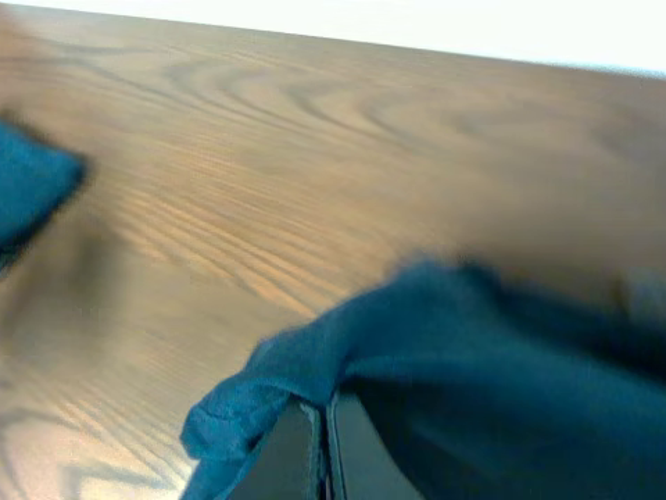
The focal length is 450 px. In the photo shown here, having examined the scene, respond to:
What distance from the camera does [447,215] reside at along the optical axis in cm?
43.2

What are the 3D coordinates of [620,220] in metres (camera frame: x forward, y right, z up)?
(0.394, 0.249, 0.026)

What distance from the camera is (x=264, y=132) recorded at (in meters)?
0.529

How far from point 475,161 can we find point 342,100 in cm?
17.2

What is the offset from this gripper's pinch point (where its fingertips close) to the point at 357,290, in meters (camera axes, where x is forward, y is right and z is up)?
(0.326, 0.025, -0.004)

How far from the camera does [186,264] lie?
0.476 meters

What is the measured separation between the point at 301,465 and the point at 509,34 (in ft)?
1.665

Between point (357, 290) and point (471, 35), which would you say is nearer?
point (357, 290)

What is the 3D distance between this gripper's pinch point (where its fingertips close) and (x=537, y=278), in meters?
0.344

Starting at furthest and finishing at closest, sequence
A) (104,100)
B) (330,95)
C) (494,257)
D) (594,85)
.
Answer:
(104,100)
(330,95)
(594,85)
(494,257)

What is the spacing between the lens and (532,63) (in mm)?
482

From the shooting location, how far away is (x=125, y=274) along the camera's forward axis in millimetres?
488

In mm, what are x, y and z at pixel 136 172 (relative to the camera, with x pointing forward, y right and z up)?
(549, -244, 96)

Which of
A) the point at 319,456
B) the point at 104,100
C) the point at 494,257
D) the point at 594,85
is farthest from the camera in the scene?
the point at 104,100

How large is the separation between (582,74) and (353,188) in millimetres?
260

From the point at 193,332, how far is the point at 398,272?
0.684 ft

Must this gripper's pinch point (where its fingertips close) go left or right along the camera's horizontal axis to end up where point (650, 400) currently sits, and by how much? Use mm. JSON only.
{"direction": "right", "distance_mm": 223}

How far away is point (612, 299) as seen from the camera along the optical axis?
14.54 inches

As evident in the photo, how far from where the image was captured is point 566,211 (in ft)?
1.337

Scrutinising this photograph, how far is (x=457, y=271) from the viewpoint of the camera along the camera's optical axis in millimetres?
406

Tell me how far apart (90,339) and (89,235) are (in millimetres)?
131

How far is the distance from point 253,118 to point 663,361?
1.531ft

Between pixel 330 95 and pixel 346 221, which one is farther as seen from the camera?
pixel 330 95

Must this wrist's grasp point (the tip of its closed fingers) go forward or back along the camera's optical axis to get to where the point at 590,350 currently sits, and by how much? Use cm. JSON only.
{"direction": "forward", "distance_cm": 25.7}

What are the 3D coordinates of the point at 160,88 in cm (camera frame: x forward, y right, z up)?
(60.6, -23.7, 22.2)

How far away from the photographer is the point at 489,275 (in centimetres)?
39.9
